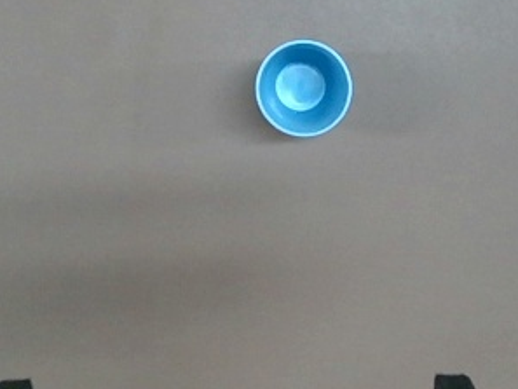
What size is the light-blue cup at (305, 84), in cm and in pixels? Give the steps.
Physical span ≈ 8.6 cm
Edge pixels: (305, 40), (305, 136)
Span in the image = 136 − 40 = 96 px
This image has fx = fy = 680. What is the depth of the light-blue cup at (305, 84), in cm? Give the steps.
Distance from the camera = focal length × physical span / span in the image = 680 × 8.6 / 96 = 60.9 cm
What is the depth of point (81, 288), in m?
0.678
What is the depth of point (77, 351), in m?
0.685
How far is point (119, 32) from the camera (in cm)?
65.0
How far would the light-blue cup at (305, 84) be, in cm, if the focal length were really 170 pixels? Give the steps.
Distance from the camera = focal length × physical span / span in the image = 170 × 8.6 / 96 = 15.2 cm
